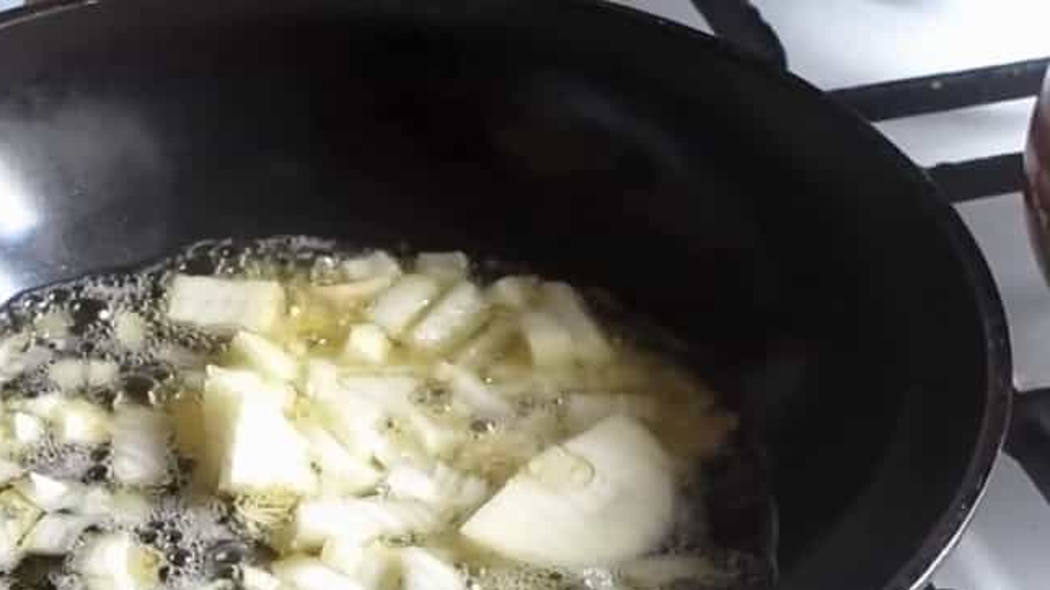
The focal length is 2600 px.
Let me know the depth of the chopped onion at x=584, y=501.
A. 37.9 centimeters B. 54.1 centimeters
B

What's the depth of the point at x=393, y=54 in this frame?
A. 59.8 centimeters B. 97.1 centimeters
A

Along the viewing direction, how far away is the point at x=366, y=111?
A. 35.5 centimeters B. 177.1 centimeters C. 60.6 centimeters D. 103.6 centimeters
C

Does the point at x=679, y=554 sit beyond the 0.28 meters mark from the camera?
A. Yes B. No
A

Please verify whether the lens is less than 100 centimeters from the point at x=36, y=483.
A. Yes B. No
A

